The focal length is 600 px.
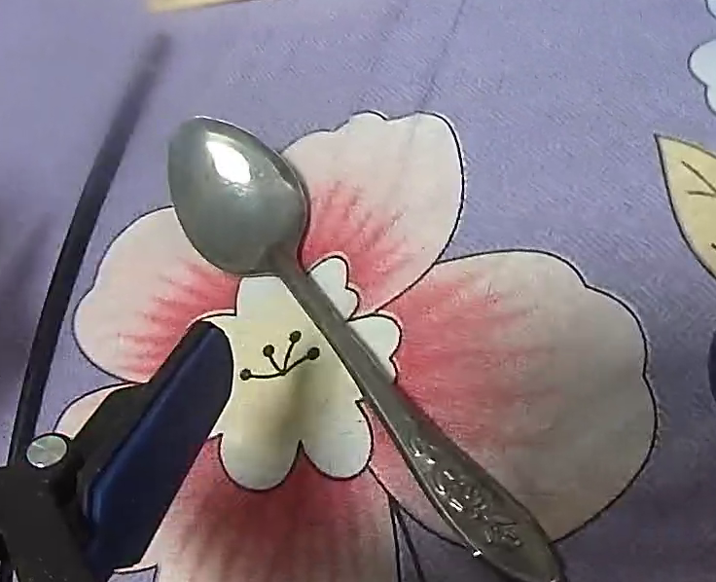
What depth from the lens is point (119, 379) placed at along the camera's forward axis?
166mm

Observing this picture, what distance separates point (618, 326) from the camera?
0.132 metres

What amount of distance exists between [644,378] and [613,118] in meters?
0.080

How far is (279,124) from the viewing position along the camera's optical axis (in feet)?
0.641

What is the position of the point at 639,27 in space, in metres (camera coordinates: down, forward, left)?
(-0.087, 0.172, -0.095)

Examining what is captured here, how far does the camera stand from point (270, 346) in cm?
15.7

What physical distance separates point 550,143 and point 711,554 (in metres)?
0.119

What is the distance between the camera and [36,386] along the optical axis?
0.173 metres

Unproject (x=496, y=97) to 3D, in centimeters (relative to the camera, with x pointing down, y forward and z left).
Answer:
(-5.9, 17.5, -4.3)

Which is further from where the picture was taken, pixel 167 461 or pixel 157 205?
pixel 157 205

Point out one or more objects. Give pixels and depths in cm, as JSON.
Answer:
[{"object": "spoon", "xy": [313, 297], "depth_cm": 16.0}]

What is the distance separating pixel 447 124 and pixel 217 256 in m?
0.080

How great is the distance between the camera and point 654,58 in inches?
6.45

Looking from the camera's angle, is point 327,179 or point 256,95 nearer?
point 327,179

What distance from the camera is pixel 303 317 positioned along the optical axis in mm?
159

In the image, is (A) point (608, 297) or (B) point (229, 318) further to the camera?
(B) point (229, 318)

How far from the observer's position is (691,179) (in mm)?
142
